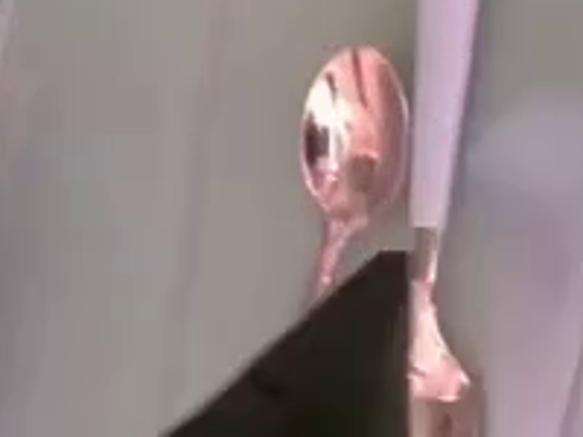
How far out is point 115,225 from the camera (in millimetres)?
276

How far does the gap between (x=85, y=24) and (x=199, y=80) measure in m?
0.03

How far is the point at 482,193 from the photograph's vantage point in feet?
0.73

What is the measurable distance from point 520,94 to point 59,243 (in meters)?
0.13

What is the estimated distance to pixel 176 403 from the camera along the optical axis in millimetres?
261

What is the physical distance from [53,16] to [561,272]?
0.14 meters

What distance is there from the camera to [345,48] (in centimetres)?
24.5

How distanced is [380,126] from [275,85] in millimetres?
36

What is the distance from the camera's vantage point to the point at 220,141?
0.26 metres

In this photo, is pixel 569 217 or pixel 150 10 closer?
pixel 569 217

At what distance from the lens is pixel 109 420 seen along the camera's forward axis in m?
0.27

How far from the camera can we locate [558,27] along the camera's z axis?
216 millimetres

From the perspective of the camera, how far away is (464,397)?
22.0cm

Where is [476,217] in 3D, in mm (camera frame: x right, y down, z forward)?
(44, 0, 222)

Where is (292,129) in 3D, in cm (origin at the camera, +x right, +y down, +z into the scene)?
(0.1, -2.3, 25.1)

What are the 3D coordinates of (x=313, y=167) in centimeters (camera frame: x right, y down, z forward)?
(0.6, -1.3, 24.2)

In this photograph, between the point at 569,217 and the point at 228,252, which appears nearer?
the point at 569,217

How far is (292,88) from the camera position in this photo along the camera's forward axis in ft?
0.82

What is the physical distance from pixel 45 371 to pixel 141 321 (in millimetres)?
34

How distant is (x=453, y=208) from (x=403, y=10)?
0.173 feet
